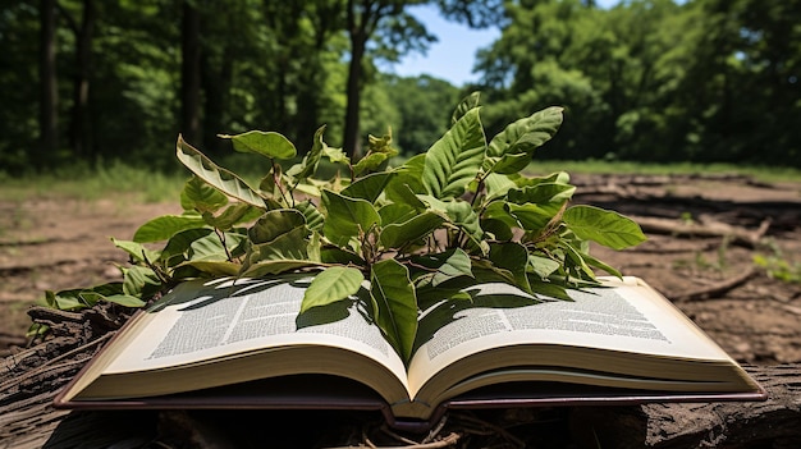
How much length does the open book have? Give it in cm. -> 39.9 centimetres.
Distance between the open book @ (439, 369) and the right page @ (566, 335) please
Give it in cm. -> 8.2 centimetres.
